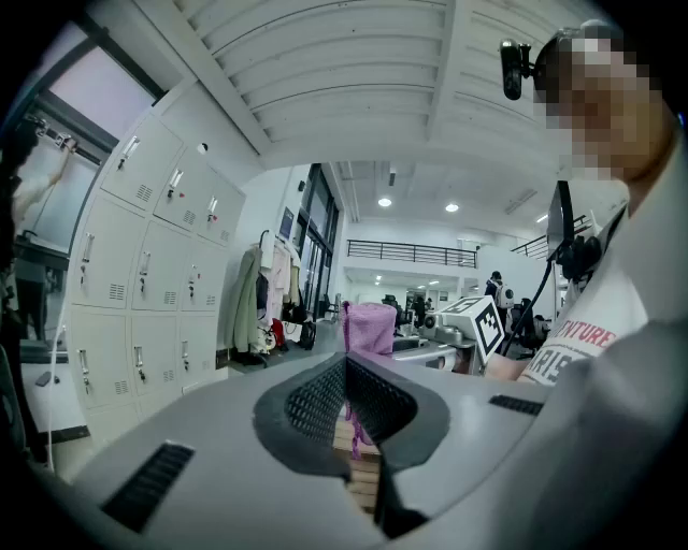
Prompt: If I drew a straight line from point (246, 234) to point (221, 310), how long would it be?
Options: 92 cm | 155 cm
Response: 92 cm

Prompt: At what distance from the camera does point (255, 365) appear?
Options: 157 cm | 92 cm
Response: 157 cm

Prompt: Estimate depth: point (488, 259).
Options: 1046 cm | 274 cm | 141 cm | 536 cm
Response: 536 cm

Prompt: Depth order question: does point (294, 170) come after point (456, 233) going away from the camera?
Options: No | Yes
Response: No

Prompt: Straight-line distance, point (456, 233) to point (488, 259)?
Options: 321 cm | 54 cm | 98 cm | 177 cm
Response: 177 cm

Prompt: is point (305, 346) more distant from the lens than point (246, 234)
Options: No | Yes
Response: Yes

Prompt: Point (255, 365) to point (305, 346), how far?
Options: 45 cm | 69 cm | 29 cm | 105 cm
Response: 105 cm

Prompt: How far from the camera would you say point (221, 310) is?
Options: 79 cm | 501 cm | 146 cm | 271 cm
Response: 146 cm

